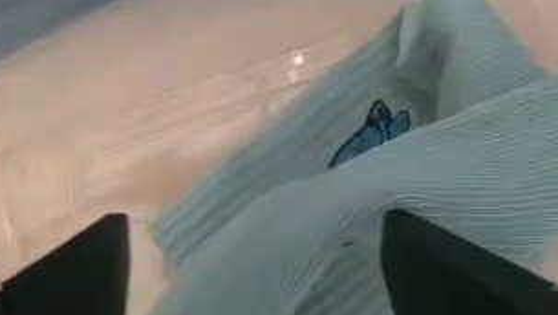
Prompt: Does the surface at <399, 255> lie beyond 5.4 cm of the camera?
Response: Yes

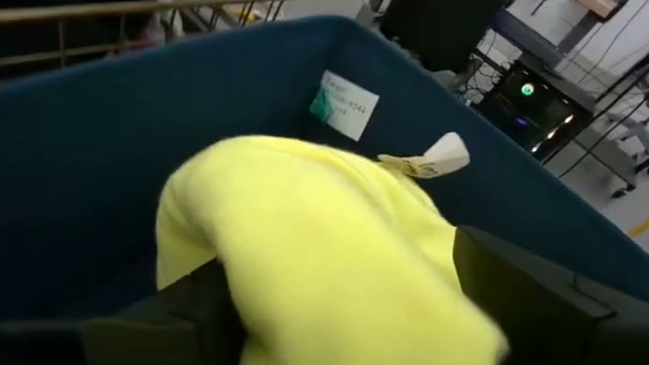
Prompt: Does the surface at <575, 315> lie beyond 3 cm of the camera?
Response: Yes

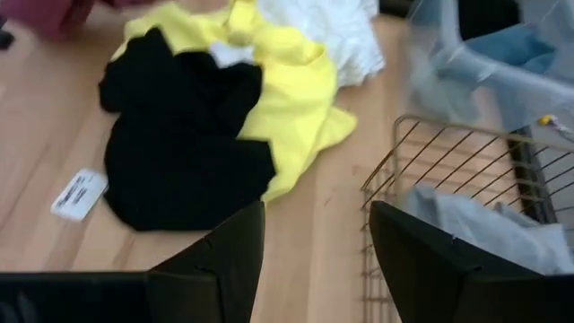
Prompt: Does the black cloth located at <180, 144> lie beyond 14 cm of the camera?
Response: Yes

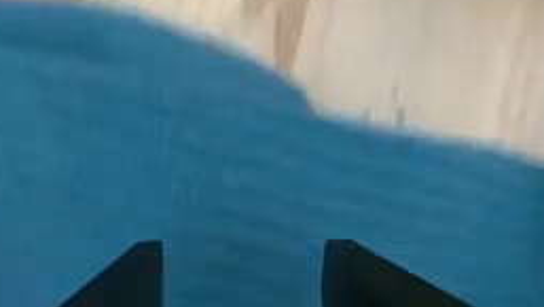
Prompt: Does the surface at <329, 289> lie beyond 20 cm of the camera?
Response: No

